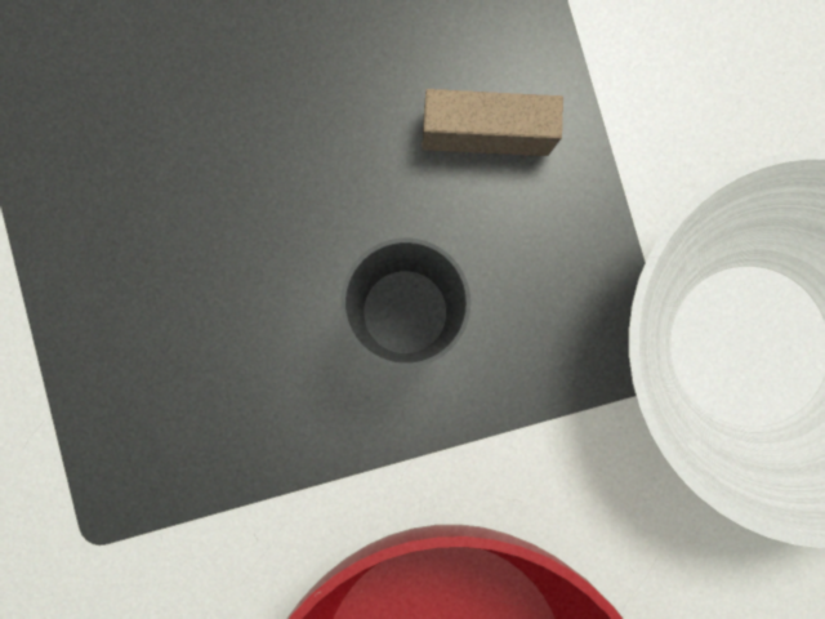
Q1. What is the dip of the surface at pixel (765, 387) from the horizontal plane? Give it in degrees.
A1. Around 0 deg

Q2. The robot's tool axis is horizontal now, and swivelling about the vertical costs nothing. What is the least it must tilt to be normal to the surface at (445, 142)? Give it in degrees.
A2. Around 0 deg

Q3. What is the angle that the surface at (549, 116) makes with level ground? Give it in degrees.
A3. Around 0 deg

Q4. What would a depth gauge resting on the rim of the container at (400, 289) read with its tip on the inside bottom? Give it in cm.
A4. Around 7.4 centimeters

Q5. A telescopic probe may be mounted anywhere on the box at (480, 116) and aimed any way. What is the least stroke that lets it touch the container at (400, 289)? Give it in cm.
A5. Around 6.3 centimeters

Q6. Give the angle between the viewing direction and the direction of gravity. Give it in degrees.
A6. Around 3 deg

